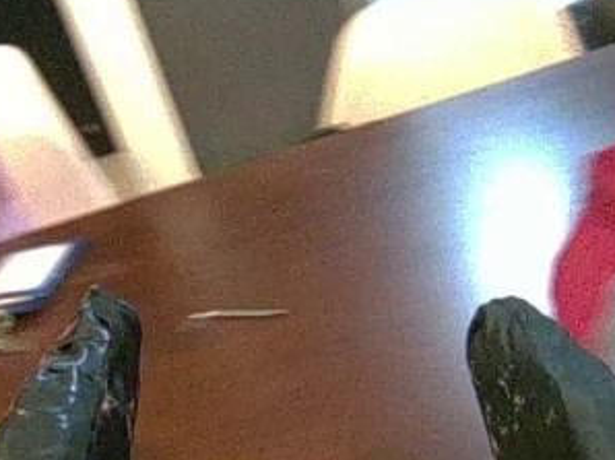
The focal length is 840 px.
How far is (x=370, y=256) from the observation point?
494mm

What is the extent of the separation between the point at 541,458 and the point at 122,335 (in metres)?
0.046

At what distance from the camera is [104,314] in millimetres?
98

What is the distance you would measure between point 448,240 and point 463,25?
1.267 ft

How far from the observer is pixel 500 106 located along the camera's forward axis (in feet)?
2.061

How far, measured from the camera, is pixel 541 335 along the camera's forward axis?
0.312 ft

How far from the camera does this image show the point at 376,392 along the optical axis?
0.386 metres

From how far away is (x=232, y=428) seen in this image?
39.2 cm

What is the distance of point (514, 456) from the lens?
93 millimetres

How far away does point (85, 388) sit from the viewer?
0.083m

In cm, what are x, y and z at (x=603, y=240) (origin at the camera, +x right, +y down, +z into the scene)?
(14.1, 0.5, 42.2)

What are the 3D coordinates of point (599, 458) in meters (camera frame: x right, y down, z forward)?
(0.025, 0.020, 0.076)

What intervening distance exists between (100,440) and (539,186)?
45.9 cm

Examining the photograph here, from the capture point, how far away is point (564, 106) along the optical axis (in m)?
0.598

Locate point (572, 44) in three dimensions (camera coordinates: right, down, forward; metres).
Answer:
(0.230, -0.162, 0.772)
